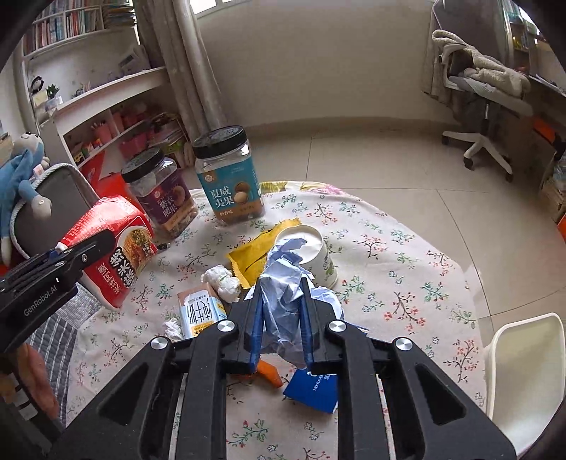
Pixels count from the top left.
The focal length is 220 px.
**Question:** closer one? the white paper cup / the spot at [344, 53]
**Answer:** white paper cup

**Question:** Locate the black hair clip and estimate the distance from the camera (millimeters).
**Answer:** Black hair clip not visible.

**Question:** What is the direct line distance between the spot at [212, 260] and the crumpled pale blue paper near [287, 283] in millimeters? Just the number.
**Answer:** 258

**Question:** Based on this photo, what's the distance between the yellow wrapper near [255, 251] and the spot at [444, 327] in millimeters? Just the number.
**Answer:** 276

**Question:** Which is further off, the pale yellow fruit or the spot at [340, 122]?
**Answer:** Can't see any pale yellow fruit.

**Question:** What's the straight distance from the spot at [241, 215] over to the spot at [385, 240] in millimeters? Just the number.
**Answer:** 249

